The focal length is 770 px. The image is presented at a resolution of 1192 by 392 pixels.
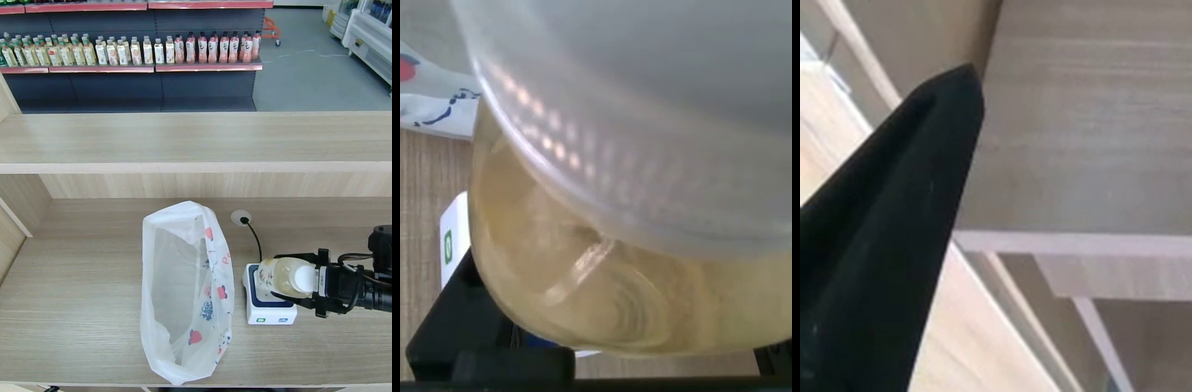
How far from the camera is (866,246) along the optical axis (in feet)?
0.32

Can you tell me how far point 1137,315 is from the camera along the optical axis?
89.7 cm

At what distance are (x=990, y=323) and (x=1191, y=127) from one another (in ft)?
0.98

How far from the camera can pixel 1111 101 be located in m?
0.45

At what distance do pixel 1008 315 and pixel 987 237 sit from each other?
235 millimetres

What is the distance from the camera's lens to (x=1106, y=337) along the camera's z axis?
2.264 feet

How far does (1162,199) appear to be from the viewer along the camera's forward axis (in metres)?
0.41

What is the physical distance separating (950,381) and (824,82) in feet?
1.87

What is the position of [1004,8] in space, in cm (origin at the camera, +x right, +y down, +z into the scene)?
(0.4, -11.9, 49.9)

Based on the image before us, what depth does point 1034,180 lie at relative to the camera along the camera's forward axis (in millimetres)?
437

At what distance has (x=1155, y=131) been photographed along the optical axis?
0.43 metres

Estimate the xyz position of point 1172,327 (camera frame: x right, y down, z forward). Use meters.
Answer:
(0.216, 0.166, 0.966)

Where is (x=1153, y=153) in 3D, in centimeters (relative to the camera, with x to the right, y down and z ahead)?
(8.6, -2.3, 42.7)

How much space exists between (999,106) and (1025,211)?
7.1 centimetres

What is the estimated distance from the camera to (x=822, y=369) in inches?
3.44

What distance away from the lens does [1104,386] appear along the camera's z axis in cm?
104.6
